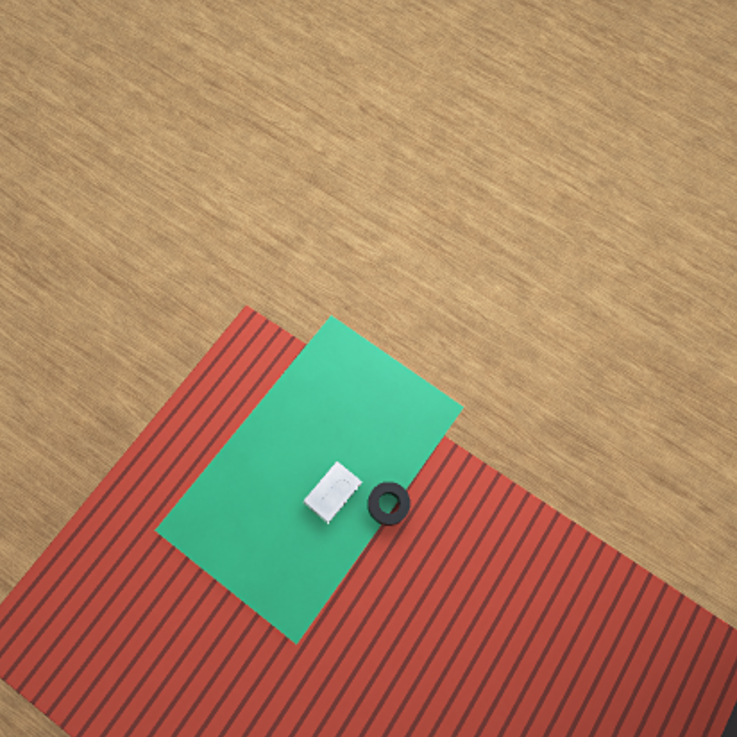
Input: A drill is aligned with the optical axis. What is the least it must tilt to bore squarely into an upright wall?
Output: 69 deg
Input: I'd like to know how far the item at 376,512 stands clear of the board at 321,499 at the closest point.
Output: 1.9 cm
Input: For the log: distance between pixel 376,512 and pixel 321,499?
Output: 8.3 cm
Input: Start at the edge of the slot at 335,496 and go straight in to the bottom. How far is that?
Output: 0.4 cm
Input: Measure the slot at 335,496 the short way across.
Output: 2.4 cm
